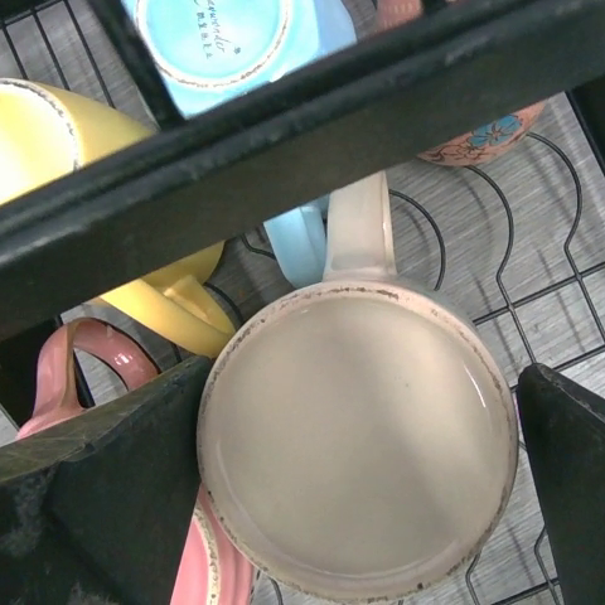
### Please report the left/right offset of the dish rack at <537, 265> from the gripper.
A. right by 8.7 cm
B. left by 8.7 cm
A.

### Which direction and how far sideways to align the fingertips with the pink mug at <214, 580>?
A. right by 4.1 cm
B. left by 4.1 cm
B.

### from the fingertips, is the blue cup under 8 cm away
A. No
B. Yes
A.

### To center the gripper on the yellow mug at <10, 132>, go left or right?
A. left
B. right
A.

